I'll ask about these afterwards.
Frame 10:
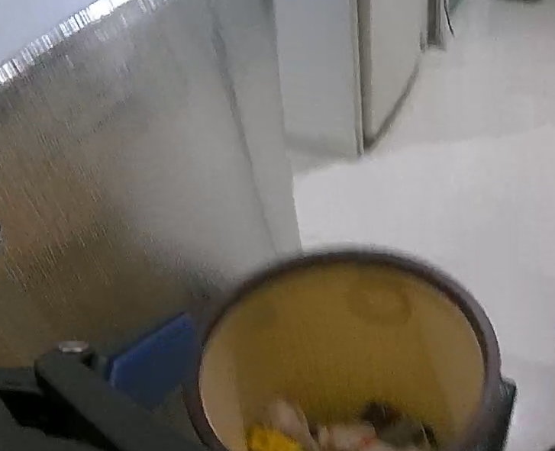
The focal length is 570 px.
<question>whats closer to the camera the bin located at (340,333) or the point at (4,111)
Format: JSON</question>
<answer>{"estimate": "point at (4,111)"}</answer>
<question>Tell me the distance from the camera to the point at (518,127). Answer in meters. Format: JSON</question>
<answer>{"estimate_m": 1.491}</answer>
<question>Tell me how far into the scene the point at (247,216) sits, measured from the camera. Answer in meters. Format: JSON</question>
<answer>{"estimate_m": 0.665}</answer>
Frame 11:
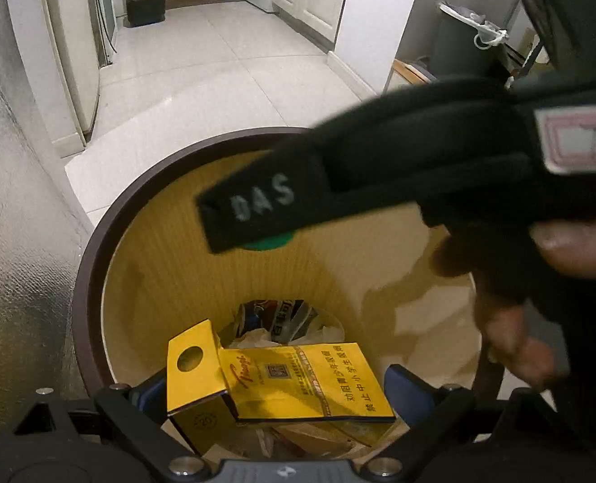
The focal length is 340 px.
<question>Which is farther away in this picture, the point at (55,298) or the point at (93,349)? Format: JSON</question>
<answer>{"estimate": "point at (55,298)"}</answer>
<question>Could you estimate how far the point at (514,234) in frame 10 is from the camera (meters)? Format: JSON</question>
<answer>{"estimate_m": 1.185}</answer>
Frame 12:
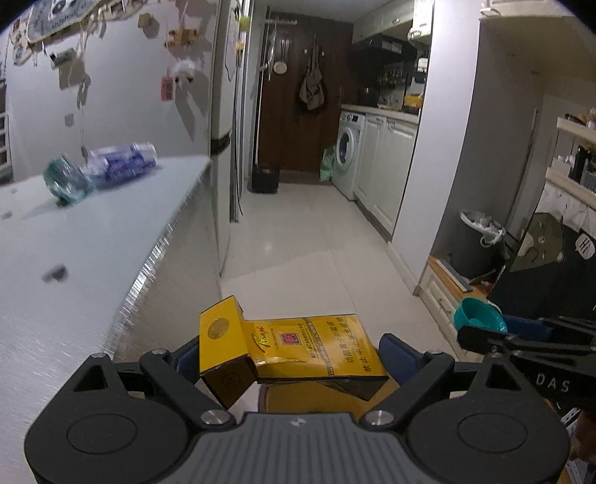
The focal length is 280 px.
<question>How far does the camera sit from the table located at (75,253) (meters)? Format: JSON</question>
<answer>{"estimate_m": 0.203}</answer>
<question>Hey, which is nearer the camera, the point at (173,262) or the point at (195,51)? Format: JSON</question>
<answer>{"estimate": "point at (173,262)"}</answer>
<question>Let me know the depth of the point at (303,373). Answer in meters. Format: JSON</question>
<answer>{"estimate_m": 0.108}</answer>
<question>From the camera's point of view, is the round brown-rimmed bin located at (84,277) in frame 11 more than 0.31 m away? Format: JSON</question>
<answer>{"estimate": false}</answer>
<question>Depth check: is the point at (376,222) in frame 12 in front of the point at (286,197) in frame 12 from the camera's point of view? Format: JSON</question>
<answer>{"estimate": true}</answer>
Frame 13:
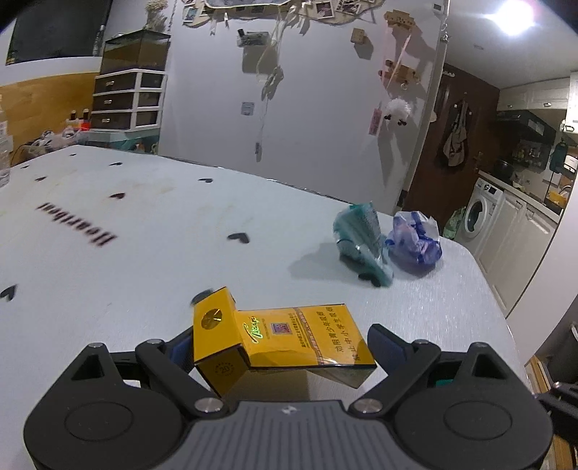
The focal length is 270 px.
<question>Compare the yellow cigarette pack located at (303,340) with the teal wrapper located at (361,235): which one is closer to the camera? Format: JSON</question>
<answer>{"estimate": "yellow cigarette pack"}</answer>
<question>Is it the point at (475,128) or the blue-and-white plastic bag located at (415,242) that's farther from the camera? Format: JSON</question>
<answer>{"estimate": "point at (475,128)"}</answer>
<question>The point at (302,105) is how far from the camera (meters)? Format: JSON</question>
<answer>{"estimate_m": 0.887}</answer>
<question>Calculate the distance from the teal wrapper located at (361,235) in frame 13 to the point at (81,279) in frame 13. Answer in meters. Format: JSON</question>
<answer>{"estimate_m": 0.297}</answer>
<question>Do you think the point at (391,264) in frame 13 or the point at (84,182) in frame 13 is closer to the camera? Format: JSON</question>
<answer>{"estimate": "point at (391,264) in frame 13"}</answer>
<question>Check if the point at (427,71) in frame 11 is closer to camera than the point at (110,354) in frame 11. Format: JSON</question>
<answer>{"estimate": false}</answer>
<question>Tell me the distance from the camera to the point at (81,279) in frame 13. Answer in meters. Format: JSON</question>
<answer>{"estimate_m": 0.202}</answer>
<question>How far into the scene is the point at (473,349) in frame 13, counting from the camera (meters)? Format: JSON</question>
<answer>{"estimate_m": 0.077}</answer>
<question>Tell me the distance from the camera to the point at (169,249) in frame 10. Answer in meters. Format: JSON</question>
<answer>{"estimate_m": 0.556}</answer>
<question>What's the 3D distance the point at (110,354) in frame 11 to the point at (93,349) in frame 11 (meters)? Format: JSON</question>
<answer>{"estimate_m": 0.014}</answer>
